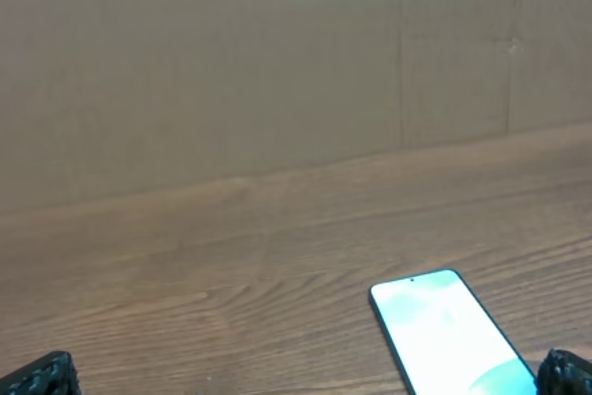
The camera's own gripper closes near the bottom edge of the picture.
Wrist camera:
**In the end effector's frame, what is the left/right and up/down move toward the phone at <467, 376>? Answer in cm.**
Right by 10.9 centimeters; down by 14.0 centimeters

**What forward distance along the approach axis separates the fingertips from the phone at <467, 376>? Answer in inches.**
5.4 inches

